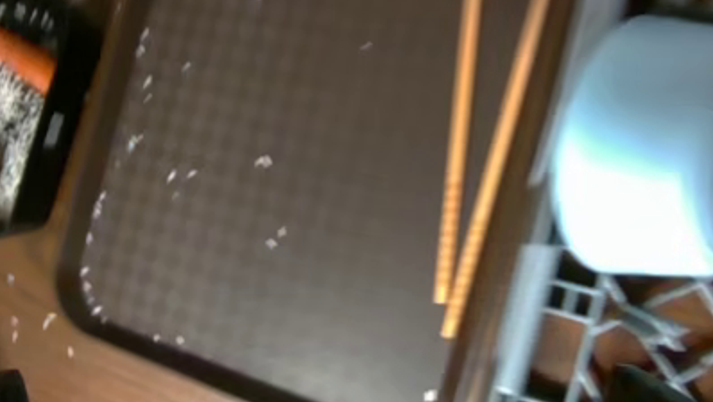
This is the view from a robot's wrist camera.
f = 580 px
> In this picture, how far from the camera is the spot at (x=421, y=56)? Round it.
14 inches.
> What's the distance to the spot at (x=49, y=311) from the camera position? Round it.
17 inches.
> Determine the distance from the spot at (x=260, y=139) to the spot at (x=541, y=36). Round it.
7 inches.
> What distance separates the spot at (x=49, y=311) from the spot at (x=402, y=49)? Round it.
13 inches.
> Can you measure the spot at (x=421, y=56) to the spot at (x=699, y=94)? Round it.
7 inches.
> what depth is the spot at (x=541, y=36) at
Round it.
14 inches.
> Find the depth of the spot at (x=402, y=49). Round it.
15 inches.
